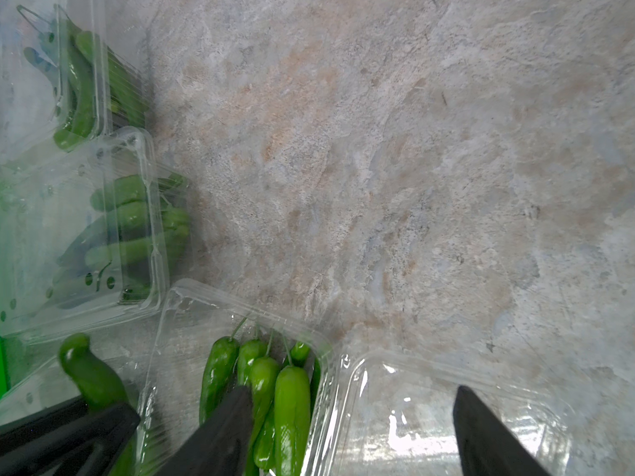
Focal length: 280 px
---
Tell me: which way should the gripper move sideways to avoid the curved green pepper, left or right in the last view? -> right
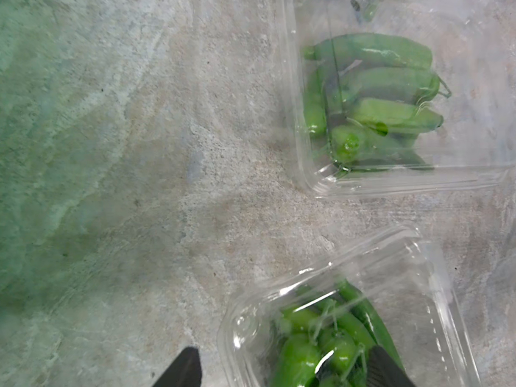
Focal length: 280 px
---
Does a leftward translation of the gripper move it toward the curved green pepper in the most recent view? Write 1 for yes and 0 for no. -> 0
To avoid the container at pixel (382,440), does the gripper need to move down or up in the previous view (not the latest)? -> up
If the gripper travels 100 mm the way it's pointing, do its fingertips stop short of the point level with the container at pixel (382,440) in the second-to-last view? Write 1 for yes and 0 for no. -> 0
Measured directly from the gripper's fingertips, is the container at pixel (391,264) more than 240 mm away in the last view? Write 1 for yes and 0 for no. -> 0
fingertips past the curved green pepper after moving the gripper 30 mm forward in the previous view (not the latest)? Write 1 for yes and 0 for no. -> 0
